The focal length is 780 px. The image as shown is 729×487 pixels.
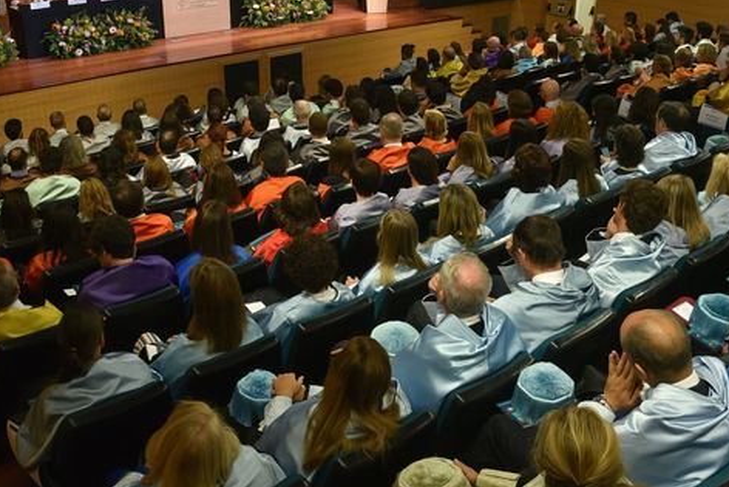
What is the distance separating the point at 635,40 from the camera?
9.39 m

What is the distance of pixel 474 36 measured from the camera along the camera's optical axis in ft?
44.4

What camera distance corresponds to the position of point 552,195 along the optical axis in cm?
475

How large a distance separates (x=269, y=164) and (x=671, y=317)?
132 inches

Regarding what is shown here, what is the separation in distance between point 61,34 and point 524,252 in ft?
26.9

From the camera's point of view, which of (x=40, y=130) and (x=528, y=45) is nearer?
(x=40, y=130)

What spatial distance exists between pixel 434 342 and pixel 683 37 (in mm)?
8206

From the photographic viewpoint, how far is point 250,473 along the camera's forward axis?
96.6 inches

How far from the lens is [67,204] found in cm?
475

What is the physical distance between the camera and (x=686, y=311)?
3563 millimetres

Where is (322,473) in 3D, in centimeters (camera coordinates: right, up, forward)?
(-13, -73, 251)

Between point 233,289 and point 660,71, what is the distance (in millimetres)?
5984

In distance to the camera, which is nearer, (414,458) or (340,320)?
(414,458)

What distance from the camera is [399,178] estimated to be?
18.2 ft

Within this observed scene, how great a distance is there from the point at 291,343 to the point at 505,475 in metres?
1.23

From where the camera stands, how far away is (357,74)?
11.6 meters

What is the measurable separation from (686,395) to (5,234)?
4.11m

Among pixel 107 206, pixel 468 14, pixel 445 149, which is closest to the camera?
pixel 107 206

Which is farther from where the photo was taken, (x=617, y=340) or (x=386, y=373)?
(x=617, y=340)

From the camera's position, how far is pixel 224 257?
417cm

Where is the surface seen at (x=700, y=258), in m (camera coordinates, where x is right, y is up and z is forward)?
(1.62, -0.07, 3.80)

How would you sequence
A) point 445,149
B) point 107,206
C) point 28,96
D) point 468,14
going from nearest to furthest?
point 107,206, point 445,149, point 28,96, point 468,14

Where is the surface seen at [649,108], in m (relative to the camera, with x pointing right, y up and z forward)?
(2.38, 1.13, 6.55)
